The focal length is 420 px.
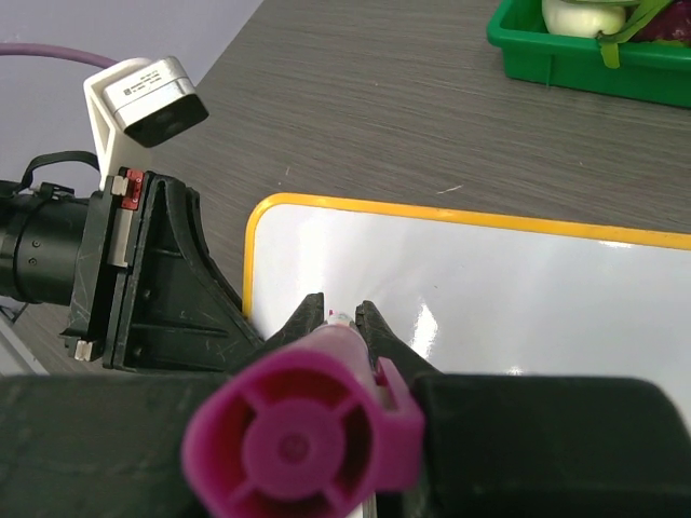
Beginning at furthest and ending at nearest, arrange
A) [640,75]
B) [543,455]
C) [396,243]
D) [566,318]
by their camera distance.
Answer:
[640,75] > [396,243] > [566,318] > [543,455]

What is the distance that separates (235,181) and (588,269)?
419 millimetres

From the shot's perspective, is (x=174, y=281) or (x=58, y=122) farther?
(x=58, y=122)

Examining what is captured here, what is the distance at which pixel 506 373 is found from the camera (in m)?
0.19

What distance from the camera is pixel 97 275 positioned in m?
0.20

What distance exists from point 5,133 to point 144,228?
44.3 centimetres

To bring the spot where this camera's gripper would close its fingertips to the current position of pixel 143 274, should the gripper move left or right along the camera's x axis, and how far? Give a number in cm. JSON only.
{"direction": "left", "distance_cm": 10.0}

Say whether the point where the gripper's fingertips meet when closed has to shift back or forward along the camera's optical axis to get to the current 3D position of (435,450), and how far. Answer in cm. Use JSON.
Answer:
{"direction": "back", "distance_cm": 11.5}

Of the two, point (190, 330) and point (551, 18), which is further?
point (551, 18)

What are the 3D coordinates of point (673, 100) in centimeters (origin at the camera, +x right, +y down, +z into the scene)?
(26.7, -12.9, 34.2)

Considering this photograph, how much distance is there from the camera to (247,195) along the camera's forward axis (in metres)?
0.49

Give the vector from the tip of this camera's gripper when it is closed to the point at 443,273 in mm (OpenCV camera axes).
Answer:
(46, -11, 41)

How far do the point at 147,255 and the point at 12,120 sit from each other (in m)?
0.45

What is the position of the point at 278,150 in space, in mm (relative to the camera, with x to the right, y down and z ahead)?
(-82, -128, 499)

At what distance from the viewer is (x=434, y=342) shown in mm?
195

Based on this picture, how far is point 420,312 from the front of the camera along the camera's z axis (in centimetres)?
19.7

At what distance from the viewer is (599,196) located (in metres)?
0.35

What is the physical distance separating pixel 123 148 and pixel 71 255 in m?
0.06

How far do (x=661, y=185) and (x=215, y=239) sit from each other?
0.43 m

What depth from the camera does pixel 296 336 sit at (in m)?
0.11

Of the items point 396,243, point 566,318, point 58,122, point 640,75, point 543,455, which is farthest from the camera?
point 58,122

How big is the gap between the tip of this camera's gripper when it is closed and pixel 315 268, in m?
0.07

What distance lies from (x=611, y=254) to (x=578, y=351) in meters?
0.04

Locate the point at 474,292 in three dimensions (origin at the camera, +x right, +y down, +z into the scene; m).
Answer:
(0.056, 0.015, 0.184)

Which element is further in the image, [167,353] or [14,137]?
[14,137]

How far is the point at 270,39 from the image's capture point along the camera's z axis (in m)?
0.59

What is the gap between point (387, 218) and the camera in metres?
0.20
